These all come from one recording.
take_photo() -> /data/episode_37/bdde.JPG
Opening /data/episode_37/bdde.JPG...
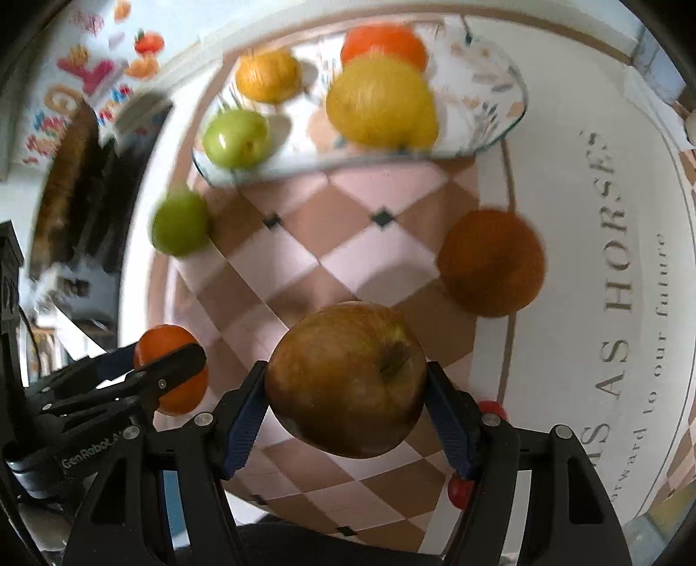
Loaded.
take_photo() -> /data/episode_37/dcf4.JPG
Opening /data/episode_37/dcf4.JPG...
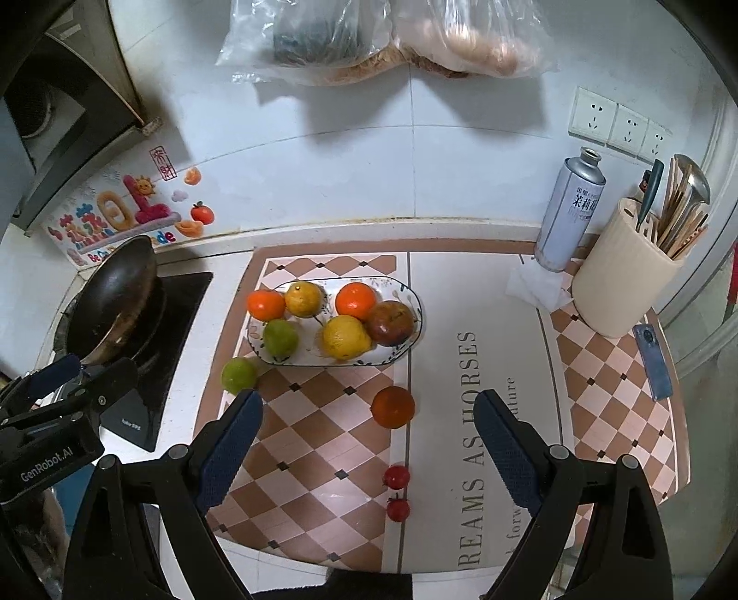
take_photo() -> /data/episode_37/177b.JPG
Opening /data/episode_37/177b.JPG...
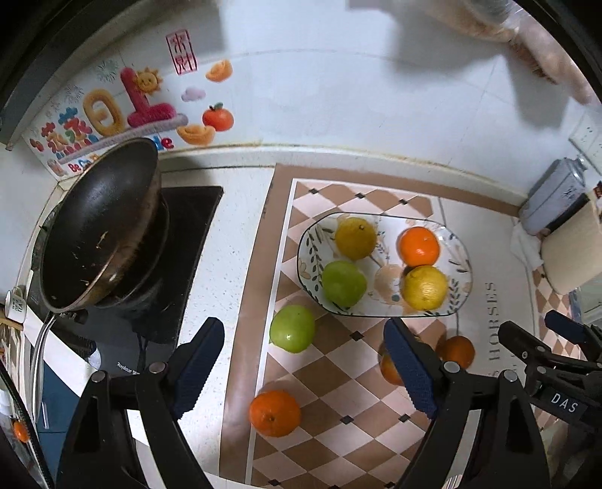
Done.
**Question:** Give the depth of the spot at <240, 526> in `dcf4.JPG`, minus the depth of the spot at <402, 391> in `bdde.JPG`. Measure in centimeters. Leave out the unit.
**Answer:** 19.9

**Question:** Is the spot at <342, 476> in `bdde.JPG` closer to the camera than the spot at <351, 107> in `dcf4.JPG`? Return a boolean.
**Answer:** True

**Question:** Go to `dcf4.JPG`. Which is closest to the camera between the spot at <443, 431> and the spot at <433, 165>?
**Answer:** spot at <443, 431>

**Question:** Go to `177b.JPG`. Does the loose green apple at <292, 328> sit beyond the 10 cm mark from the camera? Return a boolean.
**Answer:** True

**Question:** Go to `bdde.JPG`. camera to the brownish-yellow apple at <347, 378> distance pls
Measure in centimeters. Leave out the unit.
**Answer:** 8.3

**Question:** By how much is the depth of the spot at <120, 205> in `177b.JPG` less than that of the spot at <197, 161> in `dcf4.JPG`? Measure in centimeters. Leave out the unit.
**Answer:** 8.0

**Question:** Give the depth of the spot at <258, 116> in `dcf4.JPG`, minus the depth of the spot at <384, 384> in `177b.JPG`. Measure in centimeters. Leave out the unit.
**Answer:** 8.4

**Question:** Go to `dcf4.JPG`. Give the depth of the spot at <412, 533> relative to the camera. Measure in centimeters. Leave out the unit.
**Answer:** 27.5

